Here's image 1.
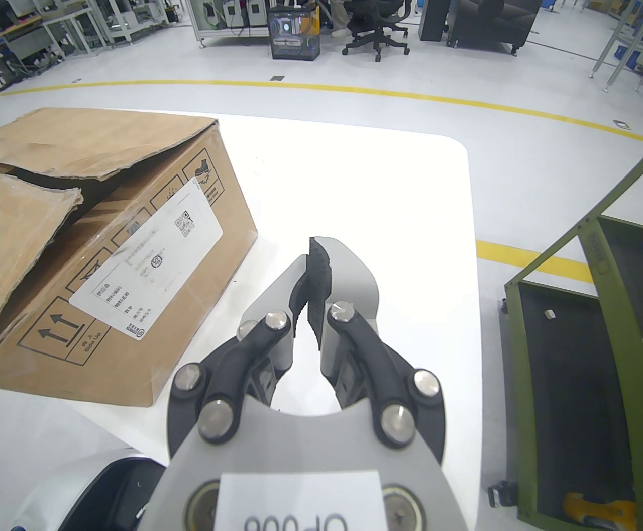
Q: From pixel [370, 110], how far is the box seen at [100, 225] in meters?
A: 2.01
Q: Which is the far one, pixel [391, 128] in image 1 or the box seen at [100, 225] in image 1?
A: pixel [391, 128] in image 1
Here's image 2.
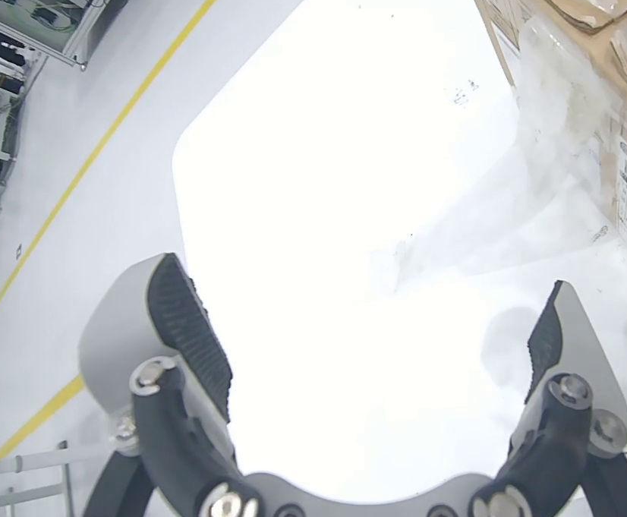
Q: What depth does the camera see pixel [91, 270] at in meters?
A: 2.27
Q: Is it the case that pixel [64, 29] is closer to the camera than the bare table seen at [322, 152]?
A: no
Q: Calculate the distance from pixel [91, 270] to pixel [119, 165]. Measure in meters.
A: 0.63
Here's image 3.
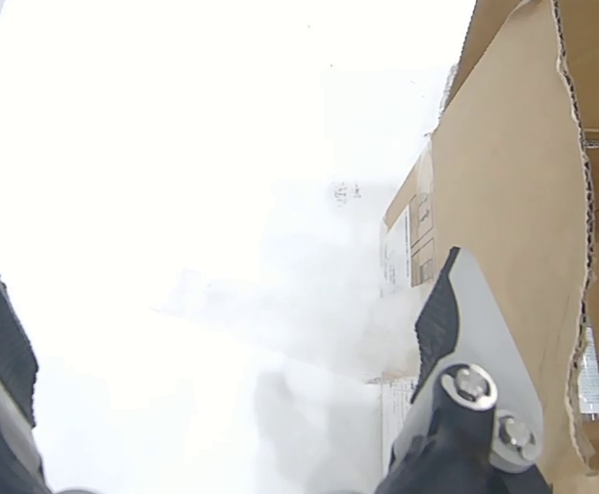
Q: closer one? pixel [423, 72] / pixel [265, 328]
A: pixel [265, 328]
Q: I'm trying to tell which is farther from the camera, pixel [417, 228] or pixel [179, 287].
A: pixel [179, 287]
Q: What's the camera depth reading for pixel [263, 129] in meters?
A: 0.45
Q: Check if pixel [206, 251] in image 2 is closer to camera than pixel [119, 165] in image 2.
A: yes
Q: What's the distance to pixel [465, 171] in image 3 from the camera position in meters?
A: 0.23
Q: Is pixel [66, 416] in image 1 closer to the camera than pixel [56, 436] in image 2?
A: yes
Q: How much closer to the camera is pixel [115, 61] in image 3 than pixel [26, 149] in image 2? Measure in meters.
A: 3.36
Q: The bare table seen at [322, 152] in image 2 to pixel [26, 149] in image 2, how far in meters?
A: 4.52
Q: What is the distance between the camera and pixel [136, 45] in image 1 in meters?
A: 3.32
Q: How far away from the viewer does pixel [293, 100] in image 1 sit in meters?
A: 1.89
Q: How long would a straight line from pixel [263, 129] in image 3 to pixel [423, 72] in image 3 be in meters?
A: 0.17
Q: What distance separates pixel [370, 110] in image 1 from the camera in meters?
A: 1.76
